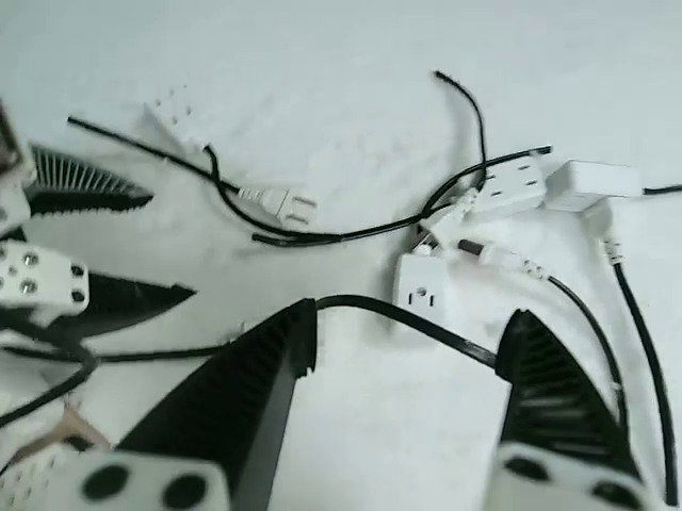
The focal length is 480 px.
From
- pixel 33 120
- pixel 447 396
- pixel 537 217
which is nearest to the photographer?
pixel 447 396

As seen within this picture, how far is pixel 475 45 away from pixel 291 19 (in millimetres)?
142

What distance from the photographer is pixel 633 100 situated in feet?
1.095

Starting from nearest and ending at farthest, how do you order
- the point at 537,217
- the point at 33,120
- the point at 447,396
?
the point at 447,396, the point at 537,217, the point at 33,120

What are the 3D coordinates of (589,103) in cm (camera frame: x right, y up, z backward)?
(16.4, 10.5, -33.4)

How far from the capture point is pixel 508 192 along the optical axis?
0.286m

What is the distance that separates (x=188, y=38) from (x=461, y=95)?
21.2 centimetres

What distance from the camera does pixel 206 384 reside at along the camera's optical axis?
9.8cm

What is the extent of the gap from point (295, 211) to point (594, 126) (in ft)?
0.686

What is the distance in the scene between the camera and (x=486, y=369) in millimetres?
264

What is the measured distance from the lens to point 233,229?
0.998ft

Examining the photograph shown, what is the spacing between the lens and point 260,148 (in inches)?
12.91

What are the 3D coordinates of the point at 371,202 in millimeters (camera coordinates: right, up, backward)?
(12, 34, -308)

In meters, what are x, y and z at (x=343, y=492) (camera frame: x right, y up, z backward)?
(-0.004, -0.119, -0.243)

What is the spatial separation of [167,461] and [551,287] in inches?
9.96

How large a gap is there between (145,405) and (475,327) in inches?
7.39

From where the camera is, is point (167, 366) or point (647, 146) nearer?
point (167, 366)

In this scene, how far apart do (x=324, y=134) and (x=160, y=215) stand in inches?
4.76

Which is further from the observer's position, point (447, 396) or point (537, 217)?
point (537, 217)

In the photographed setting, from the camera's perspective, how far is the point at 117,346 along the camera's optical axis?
277 mm

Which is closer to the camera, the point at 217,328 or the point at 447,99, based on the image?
the point at 217,328

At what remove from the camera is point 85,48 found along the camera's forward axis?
36.8 centimetres

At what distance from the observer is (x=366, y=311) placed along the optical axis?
28.0cm
